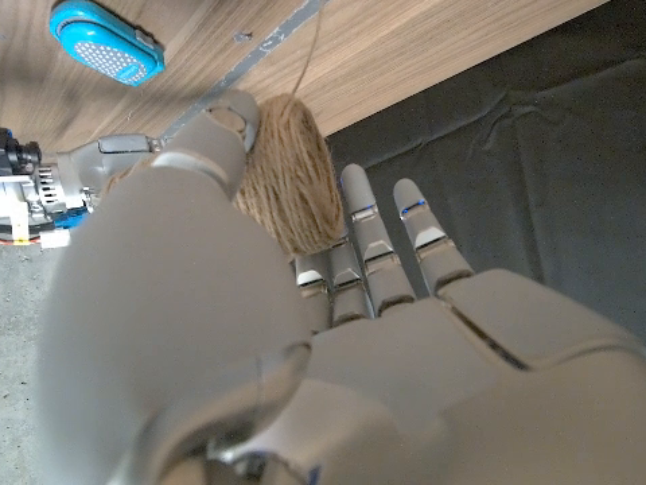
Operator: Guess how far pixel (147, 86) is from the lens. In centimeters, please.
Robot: 37.4 cm
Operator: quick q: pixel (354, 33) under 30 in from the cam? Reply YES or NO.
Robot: YES
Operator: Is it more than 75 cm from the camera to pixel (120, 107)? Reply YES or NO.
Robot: NO
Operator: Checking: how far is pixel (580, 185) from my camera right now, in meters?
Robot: 0.385 m
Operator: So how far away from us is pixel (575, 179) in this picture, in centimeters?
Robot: 38.8 cm
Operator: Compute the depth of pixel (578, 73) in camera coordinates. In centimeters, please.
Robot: 39.2 cm
